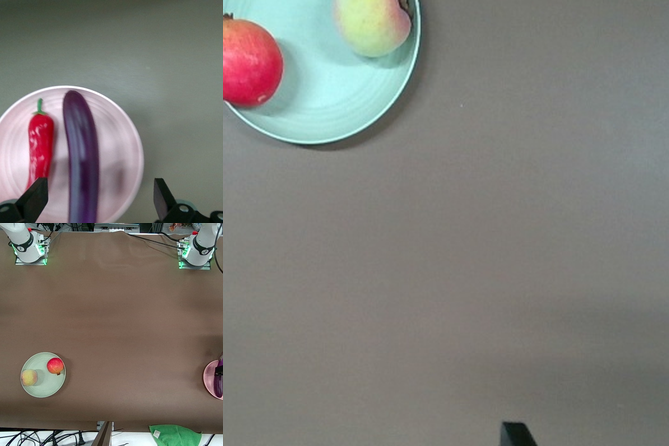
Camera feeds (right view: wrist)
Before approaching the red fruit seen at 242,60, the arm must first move 124 mm to the left and 203 mm up.
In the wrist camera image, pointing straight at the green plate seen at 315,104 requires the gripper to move up.
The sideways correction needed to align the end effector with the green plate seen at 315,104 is 67 mm to the left.
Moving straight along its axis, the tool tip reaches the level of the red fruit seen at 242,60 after 317 mm.
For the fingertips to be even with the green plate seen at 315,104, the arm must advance 384 mm.
